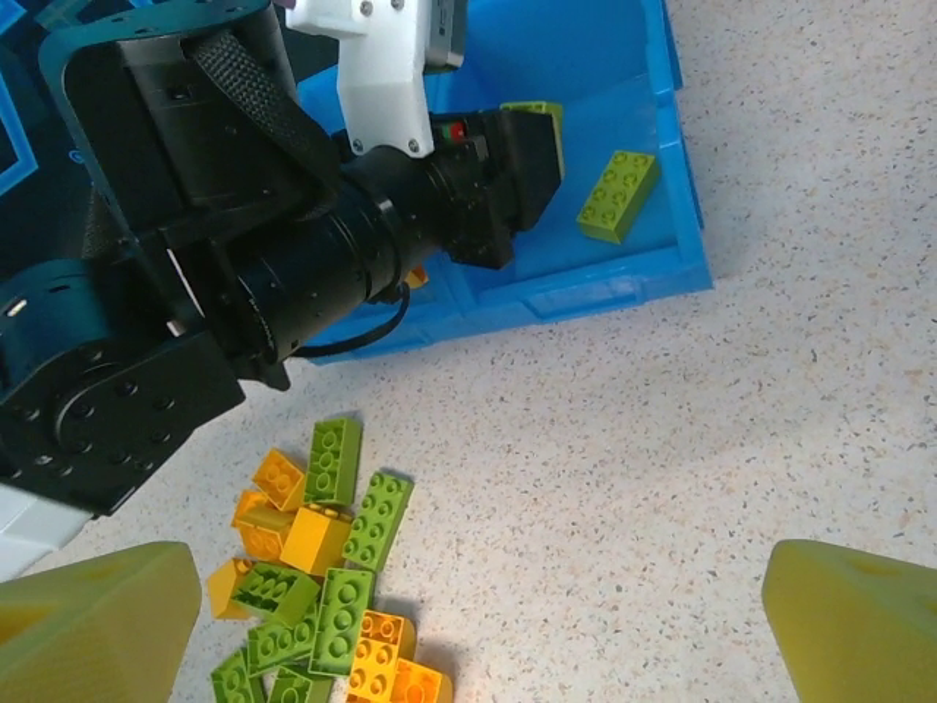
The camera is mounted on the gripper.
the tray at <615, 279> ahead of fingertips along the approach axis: 252 millimeters
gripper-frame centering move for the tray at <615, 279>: Right 82 millimeters; down 35 millimeters
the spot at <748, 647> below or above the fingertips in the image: Below
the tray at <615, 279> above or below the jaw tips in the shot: Above
